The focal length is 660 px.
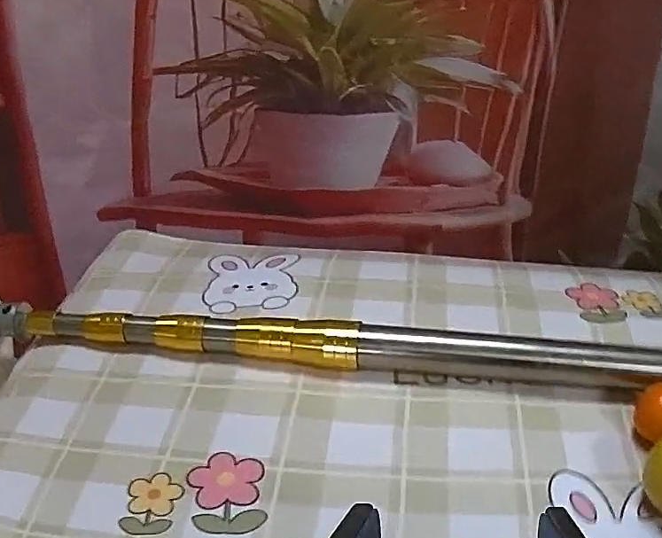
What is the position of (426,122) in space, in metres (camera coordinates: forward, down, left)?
(0.656, -0.150, -0.093)

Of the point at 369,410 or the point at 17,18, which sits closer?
the point at 369,410

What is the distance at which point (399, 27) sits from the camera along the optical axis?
0.60 m

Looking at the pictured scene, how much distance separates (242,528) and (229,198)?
455 mm

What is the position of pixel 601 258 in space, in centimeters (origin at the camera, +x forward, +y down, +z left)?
(72.2, -1.7, -31.1)

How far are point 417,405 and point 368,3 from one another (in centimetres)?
39.8

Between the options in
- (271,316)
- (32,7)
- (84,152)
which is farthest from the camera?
(84,152)

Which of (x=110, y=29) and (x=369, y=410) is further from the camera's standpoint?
(x=110, y=29)

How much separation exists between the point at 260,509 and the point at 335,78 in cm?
44.4

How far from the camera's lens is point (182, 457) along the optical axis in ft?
1.14

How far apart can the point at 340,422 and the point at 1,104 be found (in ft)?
1.78

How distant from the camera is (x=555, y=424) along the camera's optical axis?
35.9 centimetres

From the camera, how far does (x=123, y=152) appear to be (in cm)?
68.6

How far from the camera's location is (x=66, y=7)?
60.0 cm

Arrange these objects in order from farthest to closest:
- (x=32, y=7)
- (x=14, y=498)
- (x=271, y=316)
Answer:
1. (x=32, y=7)
2. (x=271, y=316)
3. (x=14, y=498)

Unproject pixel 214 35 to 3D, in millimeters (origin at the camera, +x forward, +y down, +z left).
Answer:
(617, -230, 120)

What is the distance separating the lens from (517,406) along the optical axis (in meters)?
0.37

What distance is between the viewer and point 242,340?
0.41m

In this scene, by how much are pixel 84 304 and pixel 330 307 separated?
193mm

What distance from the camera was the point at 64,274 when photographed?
0.76m

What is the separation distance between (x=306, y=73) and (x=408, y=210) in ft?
0.61

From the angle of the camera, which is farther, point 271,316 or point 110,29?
point 110,29

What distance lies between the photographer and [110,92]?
0.65 meters
